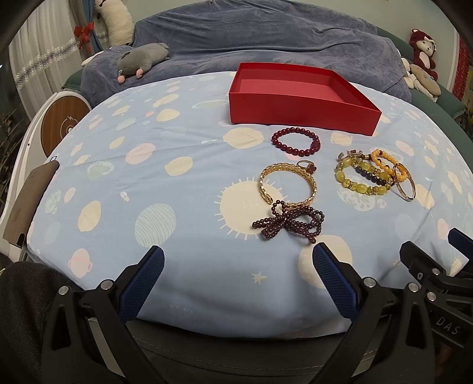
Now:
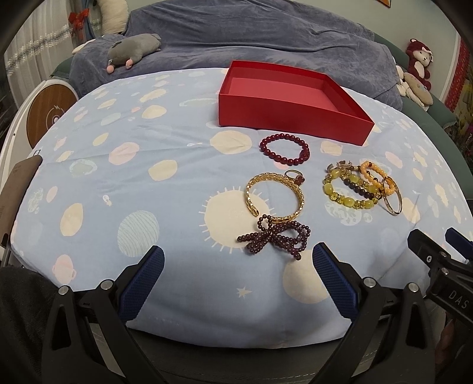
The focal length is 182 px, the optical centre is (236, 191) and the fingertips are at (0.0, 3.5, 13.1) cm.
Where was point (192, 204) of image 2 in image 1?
[208, 195]
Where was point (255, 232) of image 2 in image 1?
[269, 217]
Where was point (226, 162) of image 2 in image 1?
[239, 156]
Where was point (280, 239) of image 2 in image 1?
[295, 224]
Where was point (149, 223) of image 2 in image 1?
[166, 214]
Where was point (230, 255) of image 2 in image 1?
[245, 241]
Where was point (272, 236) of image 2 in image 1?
[286, 222]
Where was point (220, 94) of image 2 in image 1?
[230, 93]
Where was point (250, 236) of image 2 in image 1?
[264, 221]
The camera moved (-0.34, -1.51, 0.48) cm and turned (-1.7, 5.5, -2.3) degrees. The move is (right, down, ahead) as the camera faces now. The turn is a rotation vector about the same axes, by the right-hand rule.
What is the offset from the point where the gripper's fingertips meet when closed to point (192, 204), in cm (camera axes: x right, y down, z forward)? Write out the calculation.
Same point in image 1: (208, 195)
Lens distortion: small
Corrected for the turn = (208, 195) rotated by (1.7, -5.5, 2.3) degrees = (190, 188)
Disparity in y = 188 - 204 = -16 px
Pixels from centre = 188 - 191 = -3 px
Depth = (focal length × move down - pixels from centre × move ahead) / disparity = (182 × (-1.51) - (-3) × 0.48) / (-16) = (-274.82 - (-1.44)) / (-16) = -273.38 / (-16) = 17.1 cm
Right of the camera = (x - centre x) × depth / focal length = (192 - 236) × 17.1 / 182 = -4.1 cm
Down from the camera = (y - centre y) × depth / focal length = (204 - 191) × 17.1 / 182 = 1.2 cm
From the fingertips = (right, down, depth) - fingertips = (-4.1, 1.2, 17.1) - (0.0, 3.5, 13.1) = (-4.1, -2.3, 4.0) cm
If I closed now, would that point be between the fingertips? no
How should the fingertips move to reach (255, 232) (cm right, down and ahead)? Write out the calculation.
Same point in image 1: (269, 217)
Lens distortion: small
Corrected for the turn = (269, 217) rotated by (1.7, -5.5, 2.3) degrees = (250, 212)
Disparity in y = 212 - 232 = -20 px
Pixels from centre = 212 - 191 = 21 px
Depth = (focal length × move down - pixels from centre × move ahead) / disparity = (182 × (-1.51) - 21 × 0.48) / (-20) = (-274.82 - 10.08) / (-20) = -284.9 / (-20) = 14.2 cm
Right of the camera = (x - centre x) × depth / focal length = (255 - 236) × 14.2 / 182 = 1.5 cm
Down from the camera = (y - centre y) × depth / focal length = (232 - 191) × 14.2 / 182 = 3.2 cm
From the fingertips = (right, down, depth) - fingertips = (1.5, 3.2, 14.2) - (0.0, 3.5, 13.1) = (1.5, -0.3, 1.1) cm
If I closed now, would that point be between the fingertips? maybe
